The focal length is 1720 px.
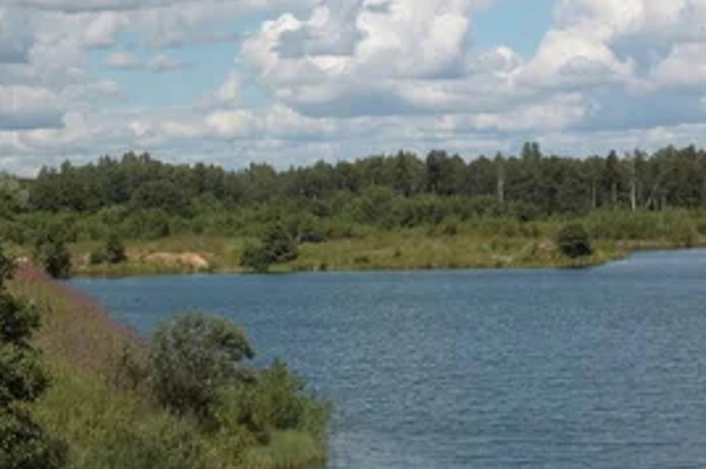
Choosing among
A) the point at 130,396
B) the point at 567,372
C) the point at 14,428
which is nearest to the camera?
the point at 14,428

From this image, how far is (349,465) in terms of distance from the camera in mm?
45566

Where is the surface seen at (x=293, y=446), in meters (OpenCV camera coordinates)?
(-1.58, 5.61, 45.87)

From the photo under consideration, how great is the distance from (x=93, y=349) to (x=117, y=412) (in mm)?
5874

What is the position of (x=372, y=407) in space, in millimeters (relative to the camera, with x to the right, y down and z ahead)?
(638, 5706, 57469)

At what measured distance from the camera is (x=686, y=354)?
72307 mm

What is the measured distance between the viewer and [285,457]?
148ft

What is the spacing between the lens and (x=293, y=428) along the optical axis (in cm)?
4796

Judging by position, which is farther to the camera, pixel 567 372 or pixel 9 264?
pixel 567 372

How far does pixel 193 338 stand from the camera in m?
44.4

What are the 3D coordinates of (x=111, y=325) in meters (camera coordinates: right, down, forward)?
(-6.75, 2.55, 48.11)

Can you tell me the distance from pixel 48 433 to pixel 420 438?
56.4 ft

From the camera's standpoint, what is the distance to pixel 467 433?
51.0 m

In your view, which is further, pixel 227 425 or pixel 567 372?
pixel 567 372

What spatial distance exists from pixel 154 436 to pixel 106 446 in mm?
1823

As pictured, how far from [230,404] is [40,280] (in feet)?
26.4

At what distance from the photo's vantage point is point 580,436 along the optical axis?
49970 mm

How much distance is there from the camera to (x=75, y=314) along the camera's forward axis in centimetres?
4738

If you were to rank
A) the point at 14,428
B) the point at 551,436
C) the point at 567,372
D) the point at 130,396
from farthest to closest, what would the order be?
the point at 567,372
the point at 551,436
the point at 130,396
the point at 14,428

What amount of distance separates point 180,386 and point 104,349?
2301 millimetres

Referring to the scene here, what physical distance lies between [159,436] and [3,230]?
5.68 metres

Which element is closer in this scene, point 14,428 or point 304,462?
point 14,428

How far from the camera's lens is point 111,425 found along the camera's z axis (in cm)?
3761
